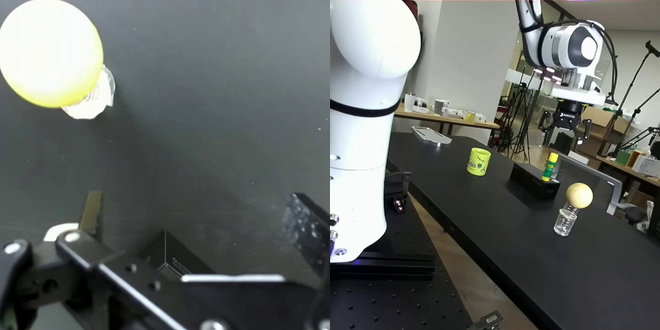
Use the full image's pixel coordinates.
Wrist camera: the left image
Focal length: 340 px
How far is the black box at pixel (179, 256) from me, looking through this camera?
Close to 41.2cm.
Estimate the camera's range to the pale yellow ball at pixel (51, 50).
21.7cm from the camera.
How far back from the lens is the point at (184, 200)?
43.2cm, roughly.
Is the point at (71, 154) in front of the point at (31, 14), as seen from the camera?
no
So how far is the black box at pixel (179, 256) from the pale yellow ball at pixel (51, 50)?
About 28.5cm, straight-line.
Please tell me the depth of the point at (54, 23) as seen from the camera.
I'd estimate 21.8cm.
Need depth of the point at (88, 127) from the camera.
Roughly 40.3cm.
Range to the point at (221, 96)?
The point at (221, 96) sits about 39.2cm away.
